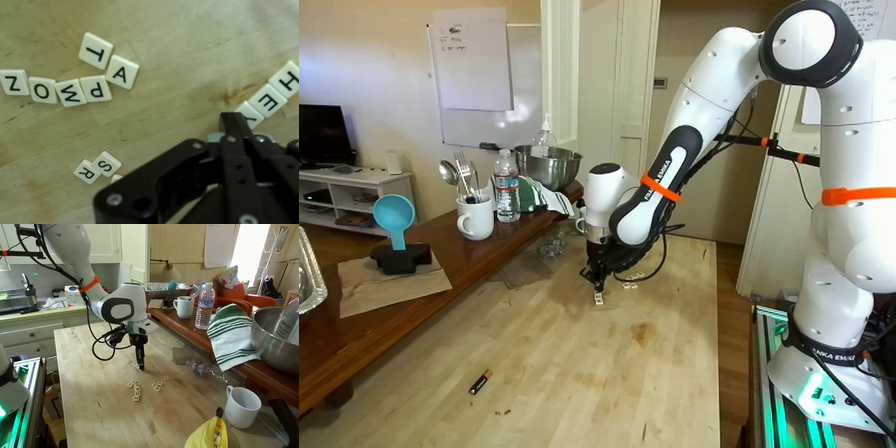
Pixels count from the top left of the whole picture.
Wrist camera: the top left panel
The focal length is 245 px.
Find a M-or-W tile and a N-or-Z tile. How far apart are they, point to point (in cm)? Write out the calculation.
M-or-W tile: at (70, 92), depth ≈ 17.4 cm
N-or-Z tile: at (14, 83), depth ≈ 17.6 cm
Difference across the image ≈ 4.1 cm
Depth difference = 17.6 - 17.4 = 0.2 cm
Distance = √(difference across the image² + depth difference²) = √(4.1² + 0.2²) = 4.1 cm
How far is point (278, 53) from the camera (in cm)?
15.2
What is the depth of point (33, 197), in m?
0.235
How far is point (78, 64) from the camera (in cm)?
16.9
